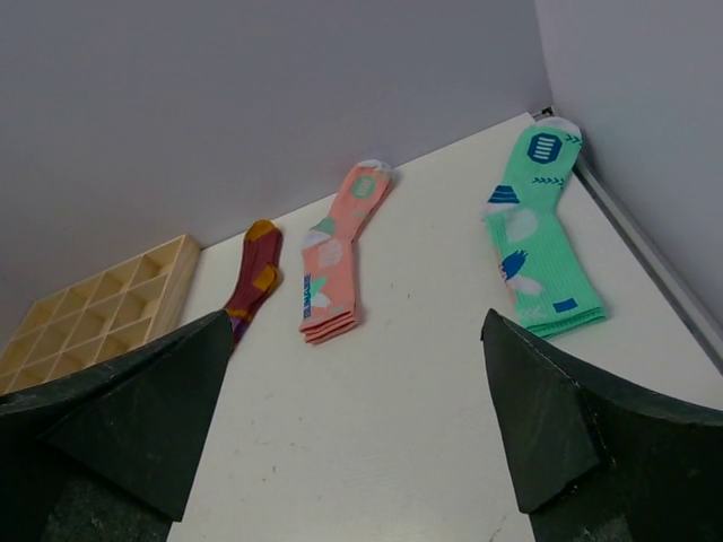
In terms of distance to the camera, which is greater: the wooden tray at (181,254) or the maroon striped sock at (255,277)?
The wooden tray.

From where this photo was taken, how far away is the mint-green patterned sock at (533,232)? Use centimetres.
55.7 cm.

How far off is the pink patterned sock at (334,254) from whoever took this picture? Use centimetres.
70.8 cm.

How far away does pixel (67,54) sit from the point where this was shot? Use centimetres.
66.7 cm.

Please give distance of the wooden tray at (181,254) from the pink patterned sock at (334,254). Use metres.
0.365 m.

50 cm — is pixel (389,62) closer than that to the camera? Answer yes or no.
No.

